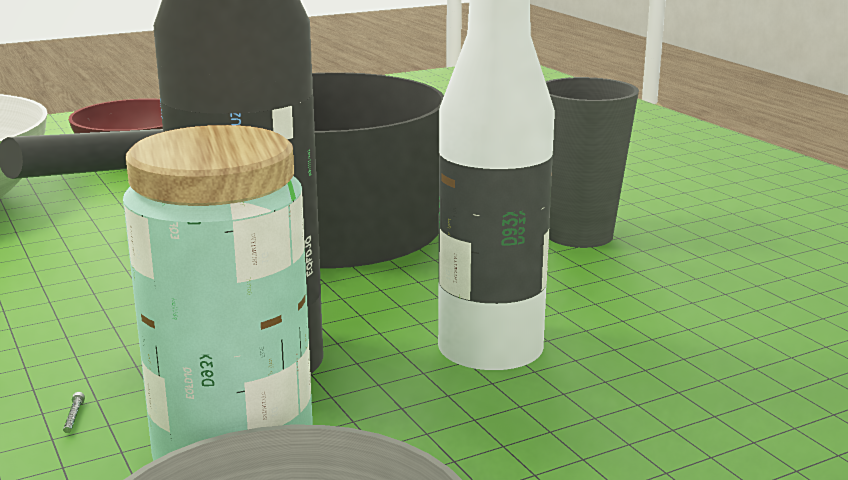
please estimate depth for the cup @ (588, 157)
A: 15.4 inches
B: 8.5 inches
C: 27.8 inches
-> C
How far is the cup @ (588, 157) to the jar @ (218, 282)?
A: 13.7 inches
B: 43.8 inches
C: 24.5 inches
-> A
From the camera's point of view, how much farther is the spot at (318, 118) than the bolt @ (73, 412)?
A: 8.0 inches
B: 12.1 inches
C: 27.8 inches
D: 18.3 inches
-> B
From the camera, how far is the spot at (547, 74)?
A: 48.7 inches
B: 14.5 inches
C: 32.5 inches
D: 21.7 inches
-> A
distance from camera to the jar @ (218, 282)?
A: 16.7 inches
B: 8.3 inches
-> A
